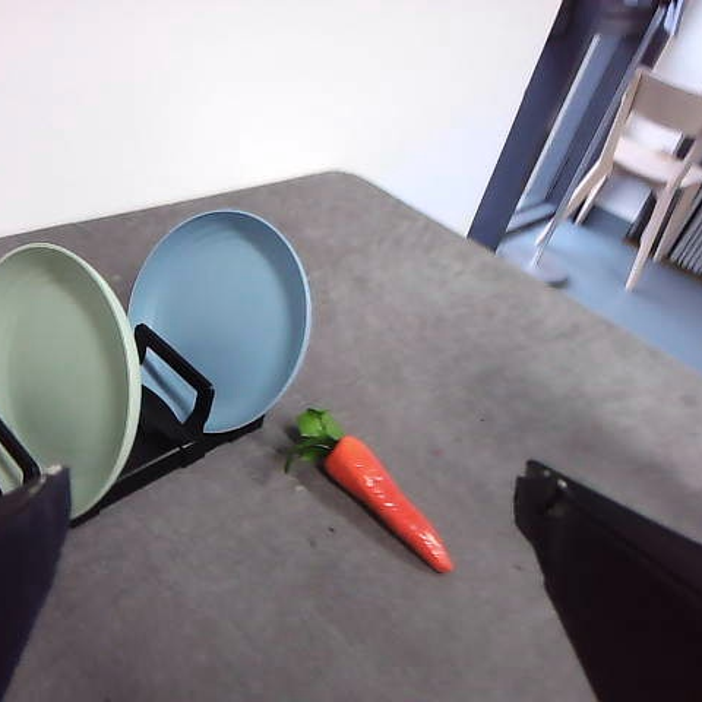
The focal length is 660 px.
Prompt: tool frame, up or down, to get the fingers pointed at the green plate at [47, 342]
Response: Down.

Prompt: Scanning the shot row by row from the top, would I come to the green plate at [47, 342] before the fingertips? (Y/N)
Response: Y.

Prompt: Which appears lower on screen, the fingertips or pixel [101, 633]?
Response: Pixel [101, 633].

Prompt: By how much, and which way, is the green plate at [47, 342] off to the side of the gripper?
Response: 19.5 cm to the left.

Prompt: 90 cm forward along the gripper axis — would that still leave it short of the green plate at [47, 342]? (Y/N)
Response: N.

